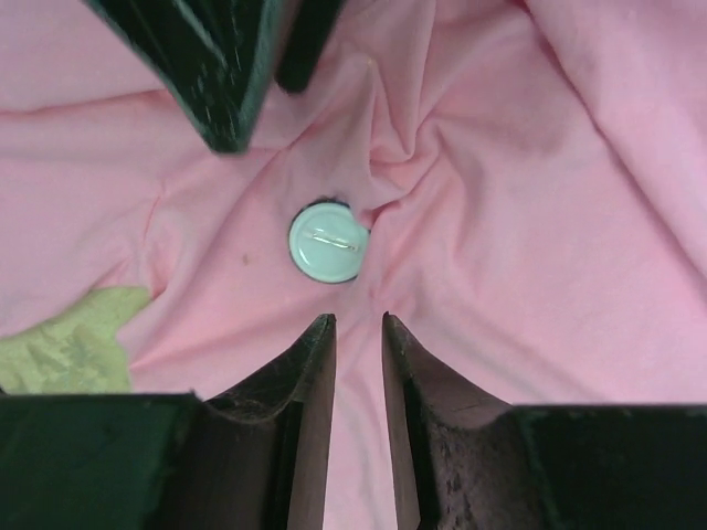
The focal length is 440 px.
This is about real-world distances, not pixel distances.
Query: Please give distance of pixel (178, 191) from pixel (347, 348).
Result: About 12 cm, straight-line.
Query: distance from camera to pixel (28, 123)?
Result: It's about 20 cm away.
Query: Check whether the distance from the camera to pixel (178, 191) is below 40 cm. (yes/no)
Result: Yes.
